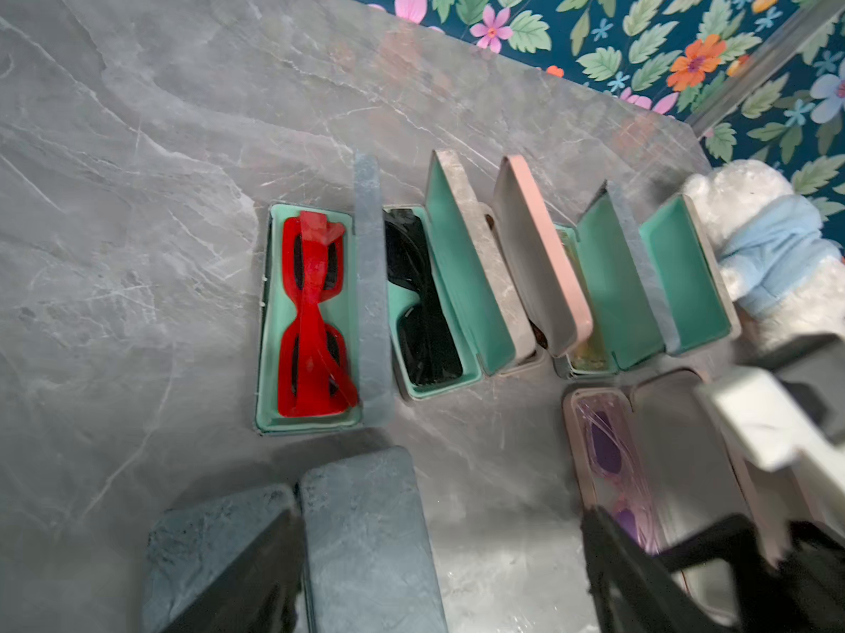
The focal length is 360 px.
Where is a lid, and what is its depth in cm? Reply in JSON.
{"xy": [550, 291], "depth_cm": 28.5}
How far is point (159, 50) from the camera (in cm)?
30.7
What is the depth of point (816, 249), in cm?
40.8
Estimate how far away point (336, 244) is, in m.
0.278
